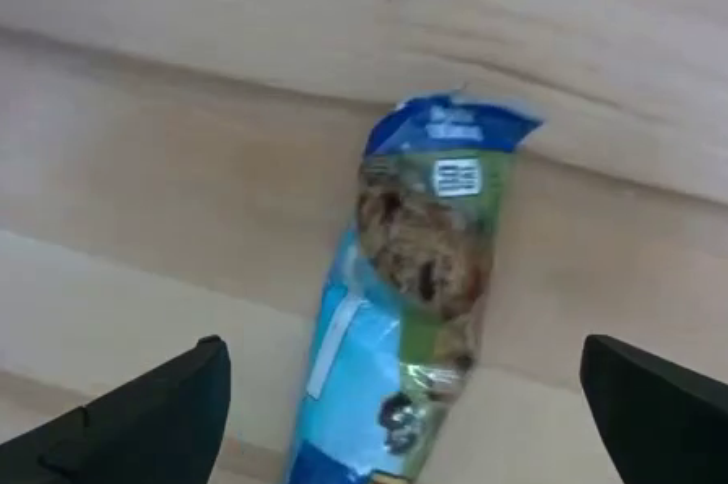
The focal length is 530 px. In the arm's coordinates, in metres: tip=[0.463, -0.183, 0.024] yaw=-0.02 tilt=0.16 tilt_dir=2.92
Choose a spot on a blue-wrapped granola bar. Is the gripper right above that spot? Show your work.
Blue-wrapped granola bar: pixel (407, 337)
Going straight down, the gripper lands at: (424, 344)
Error right in the picture ≈ -0.004 m
Error up in the picture ≈ 0.001 m
Picture right, in the arm's axes = (cos(yaw), sin(yaw)) = (cos(-0.02), sin(-0.02)) = (1.000, -0.020)
Picture up, in the arm's axes = (-sin(yaw), cos(yaw)) = (0.020, 1.000)
Move = error right × picture right + error up × picture up = -0.004 × (1.000, -0.020) + 0.001 × (0.020, 1.000) = (-0.004, 0.001) m
Target = tip + move = (0.463, -0.183) + (-0.004, 0.001) = (0.459, -0.182) m
Length of the move = √((-0.004)² + 0.001²) = 0.004 m
Lined up (within 0.02 m)? 0.004 < 0.02, so yes
